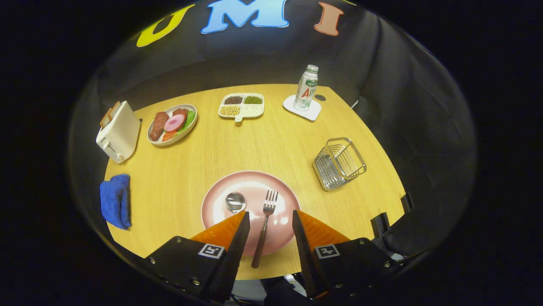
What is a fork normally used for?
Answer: A fork is normally used for picking up and eating food.
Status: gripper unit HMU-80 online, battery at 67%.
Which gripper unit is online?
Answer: The gripper unit online is HMU-80.
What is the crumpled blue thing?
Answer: A blue cloth
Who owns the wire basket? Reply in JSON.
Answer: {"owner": null, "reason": "can't tell from the photo"}
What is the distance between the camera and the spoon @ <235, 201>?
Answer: 25.0 cm.
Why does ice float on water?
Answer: Ice floats because it is less dense than liquid water.
